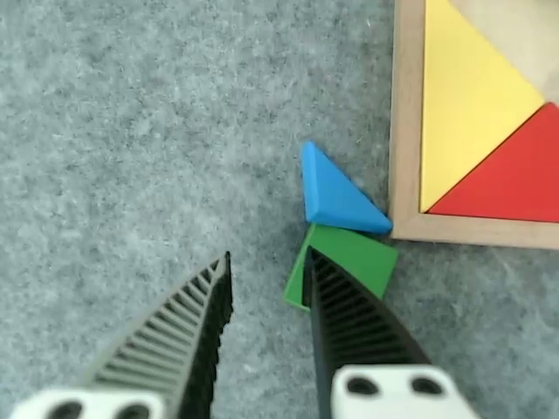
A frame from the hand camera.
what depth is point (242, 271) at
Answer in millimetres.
161 mm

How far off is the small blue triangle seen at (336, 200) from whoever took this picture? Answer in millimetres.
151 mm

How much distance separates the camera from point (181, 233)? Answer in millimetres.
163 mm

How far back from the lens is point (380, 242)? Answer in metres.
0.163 m

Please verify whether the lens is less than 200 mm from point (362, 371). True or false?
true

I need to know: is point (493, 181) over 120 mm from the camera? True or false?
true

